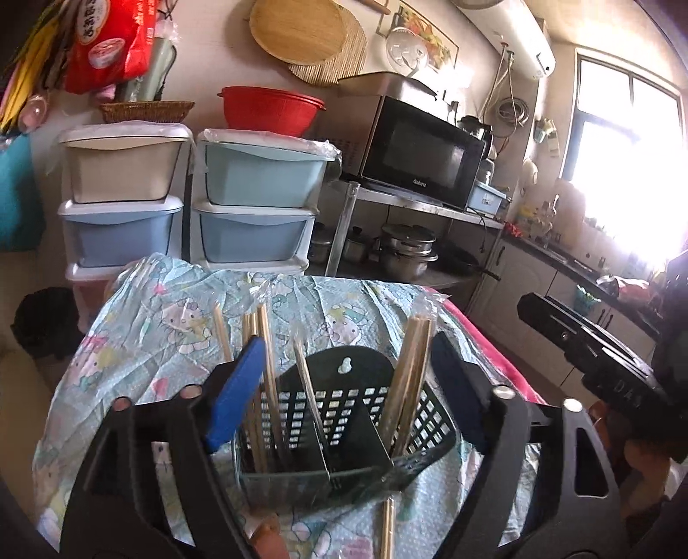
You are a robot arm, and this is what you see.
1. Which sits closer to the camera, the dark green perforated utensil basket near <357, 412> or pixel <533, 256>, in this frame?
the dark green perforated utensil basket near <357, 412>
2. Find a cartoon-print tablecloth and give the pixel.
<141, 343>
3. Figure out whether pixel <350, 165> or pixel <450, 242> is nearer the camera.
pixel <350, 165>
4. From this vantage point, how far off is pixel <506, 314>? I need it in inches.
55.5 inches
